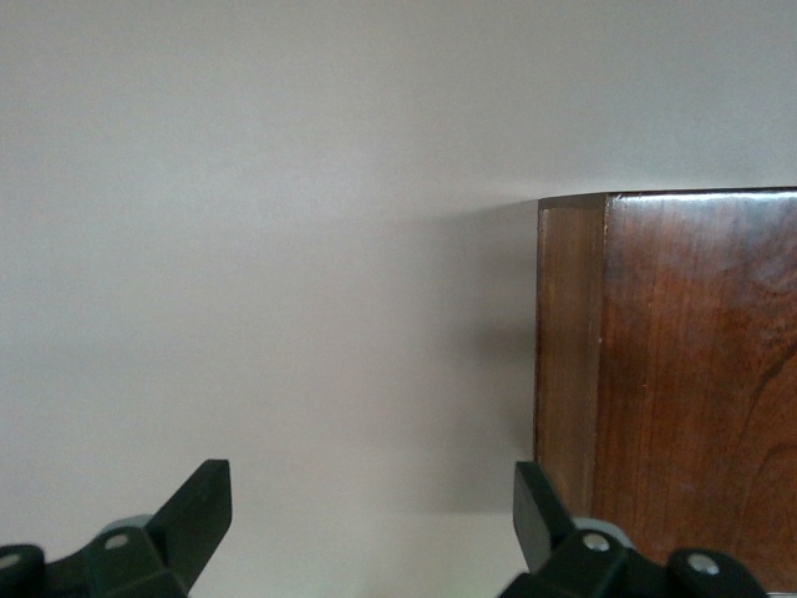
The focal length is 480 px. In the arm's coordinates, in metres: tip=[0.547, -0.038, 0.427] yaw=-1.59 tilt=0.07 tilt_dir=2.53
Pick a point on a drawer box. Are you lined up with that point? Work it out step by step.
Drawer box: at (666, 374)
Where the gripper would land: (408, 302)
Error right in the picture ~ 0.211 m
Error up in the picture ~ -0.030 m
Picture right, in the arm's axes = (cos(yaw), sin(yaw)) = (cos(-1.59), sin(-1.59)) = (-0.019, -1.000)
Picture up, in the arm's axes = (-sin(yaw), cos(yaw)) = (1.000, -0.019)
Move = error right * picture right + error up * picture up = 0.211 * (-0.019, -1.000) + (-0.030) * (1.000, -0.019) = (-0.034, -0.210) m
Target = tip + move = (0.547, -0.038) + (-0.034, -0.210) = (0.513, -0.248) m
Distance to move = sqrt((-0.034)**2 + (-0.210)**2) = 0.213 m
Lined up (within 0.02 m)? 0.213 >= 0.02, so no
